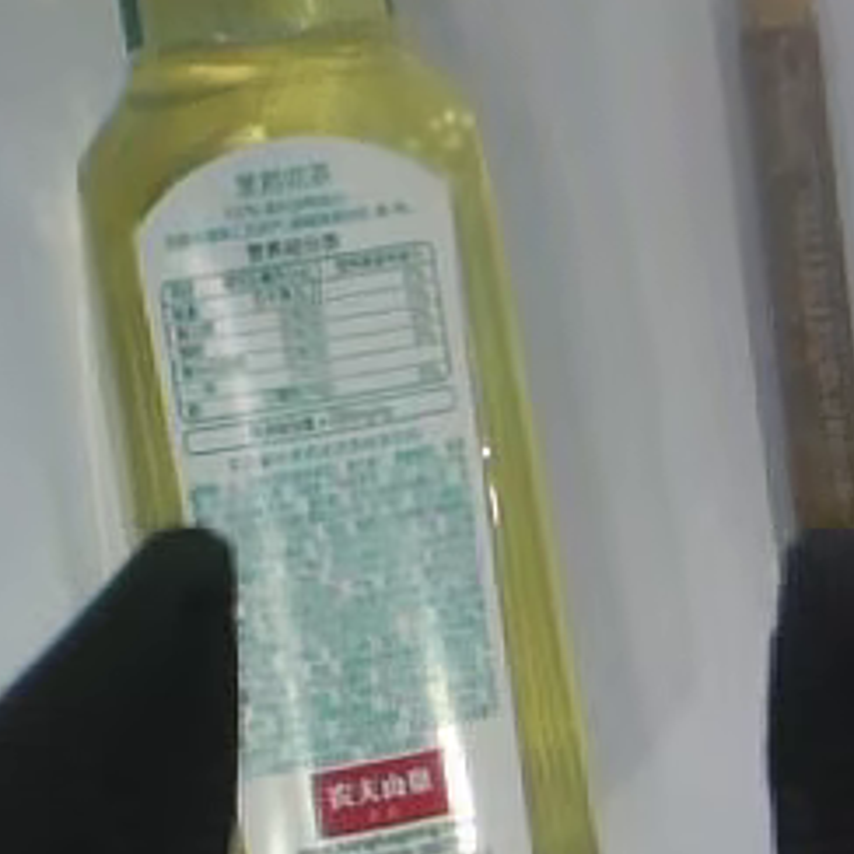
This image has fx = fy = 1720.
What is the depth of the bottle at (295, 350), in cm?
23.5
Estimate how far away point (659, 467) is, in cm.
29.9
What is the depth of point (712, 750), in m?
0.299
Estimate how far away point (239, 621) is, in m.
0.230
